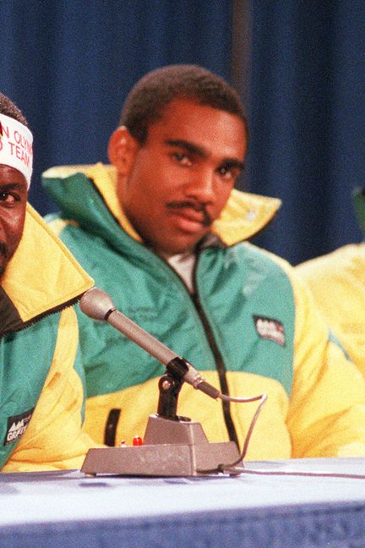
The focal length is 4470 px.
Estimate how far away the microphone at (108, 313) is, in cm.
477.0
